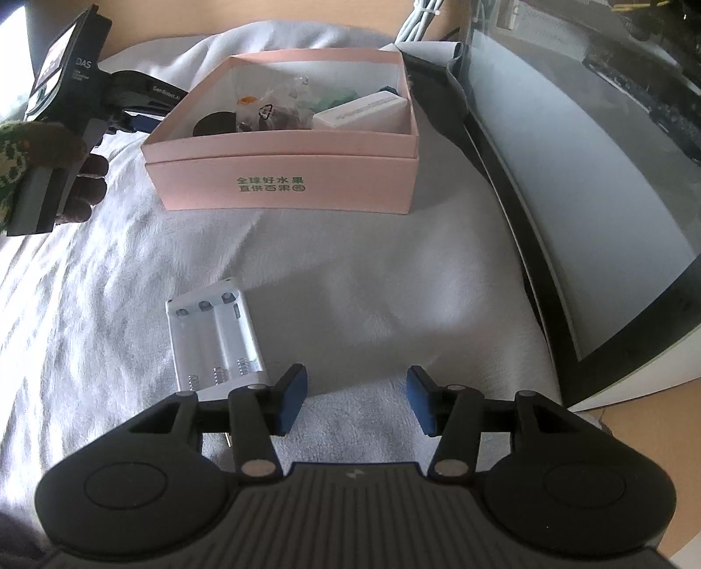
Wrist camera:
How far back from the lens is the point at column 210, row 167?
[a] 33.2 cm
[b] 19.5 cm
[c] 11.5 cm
b
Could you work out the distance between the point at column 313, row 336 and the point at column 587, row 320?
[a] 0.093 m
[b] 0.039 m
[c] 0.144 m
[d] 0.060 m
c
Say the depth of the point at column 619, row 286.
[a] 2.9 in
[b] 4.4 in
b
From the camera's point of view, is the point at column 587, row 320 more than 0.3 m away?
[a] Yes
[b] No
b
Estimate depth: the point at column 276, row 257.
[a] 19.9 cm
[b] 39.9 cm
a
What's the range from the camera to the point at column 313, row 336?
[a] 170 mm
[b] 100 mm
a
